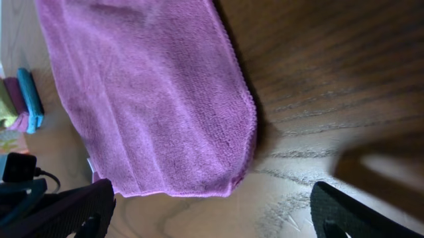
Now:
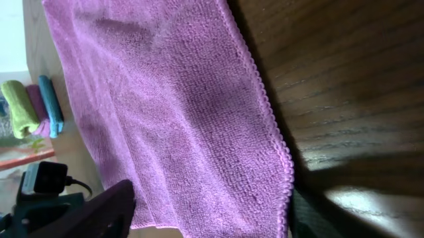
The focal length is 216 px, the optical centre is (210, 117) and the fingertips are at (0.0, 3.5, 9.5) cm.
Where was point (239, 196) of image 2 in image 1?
[216, 142]
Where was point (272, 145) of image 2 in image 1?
[240, 94]
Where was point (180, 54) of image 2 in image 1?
[170, 29]
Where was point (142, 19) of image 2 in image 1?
[135, 4]
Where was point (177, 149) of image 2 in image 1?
[164, 115]
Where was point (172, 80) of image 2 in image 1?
[162, 50]
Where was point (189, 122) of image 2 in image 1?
[176, 85]
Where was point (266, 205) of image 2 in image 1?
[236, 148]
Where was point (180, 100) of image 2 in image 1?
[168, 66]
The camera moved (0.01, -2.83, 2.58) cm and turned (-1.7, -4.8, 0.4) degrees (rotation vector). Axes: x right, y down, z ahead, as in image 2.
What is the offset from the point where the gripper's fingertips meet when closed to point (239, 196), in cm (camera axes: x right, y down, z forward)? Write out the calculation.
Match in image 1: (216, 142)
Lens distortion: small
Corrected for the turn = (216, 142) rotated by (1.7, 4.8, -0.4) degrees = (234, 136)
Shift in y = 136 - 196 = -60 px
Pixels from centre = 136 - 117 = 19 px
Depth = (focal length * move down - pixels from centre * move ahead) / shift = (216 * (-2.83) - 19 * 2.58) / (-60) = (-611.28 - 49.02) / (-60) = -660.3 / (-60) = 11.0 cm
Right of the camera = (x - centre x) * depth / focal length = (239 - 210) * 11.0 / 216 = 1.5 cm
Down from the camera = (y - centre y) * depth / focal length = (196 - 117) * 11.0 / 216 = 4.0 cm
From the fingertips = (right, down, depth) - fingertips = (1.5, 4.0, 11.0) - (0.0, 3.5, 9.5) = (1.5, 0.5, 1.5) cm
Would the fingertips close on that exact spot? maybe
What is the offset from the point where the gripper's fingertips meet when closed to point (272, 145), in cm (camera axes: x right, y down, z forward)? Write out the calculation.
Match in image 1: (240, 94)
Lens distortion: small
Corrected for the turn = (240, 94) rotated by (1.7, 4.8, -0.4) degrees = (259, 87)
Shift in y = 87 - 145 = -58 px
Pixels from centre = 87 - 117 = -30 px
Depth = (focal length * move down - pixels from centre * move ahead) / shift = (216 * (-2.83) - (-30) * 2.58) / (-58) = (-611.28 - (-77.4)) / (-58) = -533.88 / (-58) = 9.2 cm
Right of the camera = (x - centre x) * depth / focal length = (272 - 210) * 9.2 / 216 = 2.6 cm
Down from the camera = (y - centre y) * depth / focal length = (145 - 117) * 9.2 / 216 = 1.2 cm
From the fingertips = (right, down, depth) - fingertips = (2.6, 1.2, 9.2) - (0.0, 3.5, 9.5) = (2.6, -2.3, -0.3) cm
Would the fingertips close on that exact spot? no
